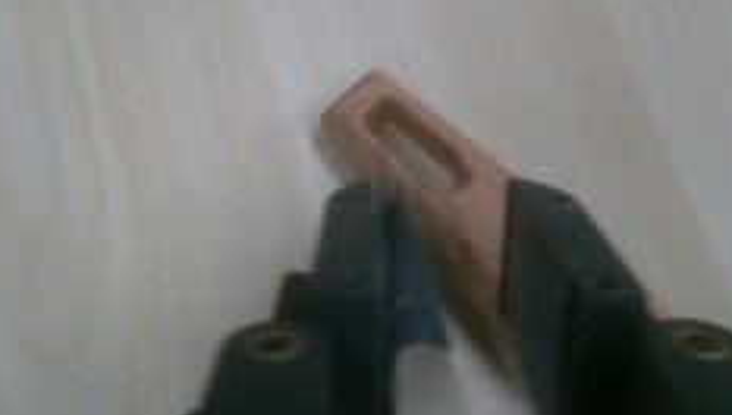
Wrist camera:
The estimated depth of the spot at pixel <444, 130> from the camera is 0.116 m.
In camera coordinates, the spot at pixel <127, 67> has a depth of 0.133 m.
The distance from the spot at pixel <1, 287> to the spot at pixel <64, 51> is 0.046 m.
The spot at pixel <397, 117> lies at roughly 0.133 m from the camera.
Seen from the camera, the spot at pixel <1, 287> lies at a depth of 0.118 m.
